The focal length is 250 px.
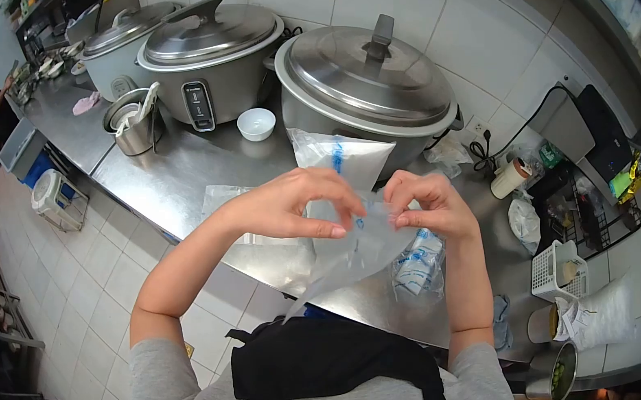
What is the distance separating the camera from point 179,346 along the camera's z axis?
8.40 inches

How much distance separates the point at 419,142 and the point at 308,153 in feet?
1.159

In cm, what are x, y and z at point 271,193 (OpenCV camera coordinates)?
(-4.5, -0.6, 22.9)

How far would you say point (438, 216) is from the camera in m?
0.249

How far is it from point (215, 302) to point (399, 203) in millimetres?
1256

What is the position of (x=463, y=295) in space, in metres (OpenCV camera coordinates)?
(0.206, 0.135, 0.297)

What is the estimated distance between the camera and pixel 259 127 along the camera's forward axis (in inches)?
26.30

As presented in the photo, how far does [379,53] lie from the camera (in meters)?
0.467

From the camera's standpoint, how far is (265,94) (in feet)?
2.196

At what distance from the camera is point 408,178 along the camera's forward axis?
0.281 meters

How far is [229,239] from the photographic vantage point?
0.246 m

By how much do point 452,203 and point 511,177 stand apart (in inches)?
24.03

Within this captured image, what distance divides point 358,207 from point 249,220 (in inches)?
4.40

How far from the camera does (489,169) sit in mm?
735

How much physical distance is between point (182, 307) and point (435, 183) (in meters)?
0.338

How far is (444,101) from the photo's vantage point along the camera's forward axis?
46.7 centimetres

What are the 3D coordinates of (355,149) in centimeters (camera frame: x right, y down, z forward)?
(4.6, -6.5, 31.6)
